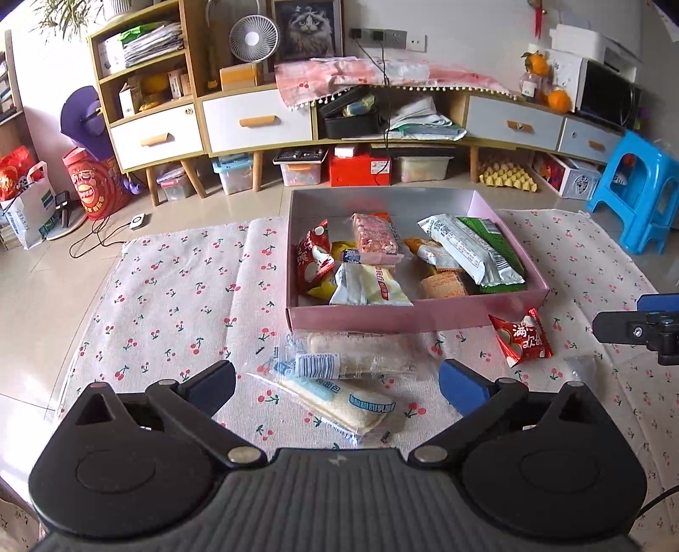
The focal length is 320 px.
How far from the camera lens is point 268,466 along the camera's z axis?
5.6cm

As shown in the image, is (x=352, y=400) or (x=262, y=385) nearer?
(x=352, y=400)

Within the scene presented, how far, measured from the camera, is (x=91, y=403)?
6.9 centimetres

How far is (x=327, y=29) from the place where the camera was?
2.922ft

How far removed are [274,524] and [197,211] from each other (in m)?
1.195

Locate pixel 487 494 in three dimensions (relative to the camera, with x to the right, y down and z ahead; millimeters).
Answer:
(28, 38, 45)

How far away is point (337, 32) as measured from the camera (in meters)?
0.902

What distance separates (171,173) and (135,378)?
42.22 inches

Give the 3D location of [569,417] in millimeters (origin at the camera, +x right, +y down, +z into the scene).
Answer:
(74, 40, 74)

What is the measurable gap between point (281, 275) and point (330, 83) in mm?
818

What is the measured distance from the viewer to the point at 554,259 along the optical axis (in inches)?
14.16

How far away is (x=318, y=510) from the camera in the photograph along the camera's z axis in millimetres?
45

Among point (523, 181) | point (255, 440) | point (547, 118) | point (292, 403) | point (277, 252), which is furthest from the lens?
point (523, 181)

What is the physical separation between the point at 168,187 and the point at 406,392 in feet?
4.007

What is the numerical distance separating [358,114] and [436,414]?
3.129ft

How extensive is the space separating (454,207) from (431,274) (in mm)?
144

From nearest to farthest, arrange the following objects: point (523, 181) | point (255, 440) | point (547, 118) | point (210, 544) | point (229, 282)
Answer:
1. point (210, 544)
2. point (255, 440)
3. point (229, 282)
4. point (547, 118)
5. point (523, 181)

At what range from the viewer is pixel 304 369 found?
0.735 feet

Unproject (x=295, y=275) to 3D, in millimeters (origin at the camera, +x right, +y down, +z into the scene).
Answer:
(-40, -13, 303)

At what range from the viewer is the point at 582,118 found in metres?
0.882

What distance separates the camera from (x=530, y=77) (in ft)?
2.785

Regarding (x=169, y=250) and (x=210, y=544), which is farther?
(x=169, y=250)

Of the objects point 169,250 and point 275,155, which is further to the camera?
point 275,155
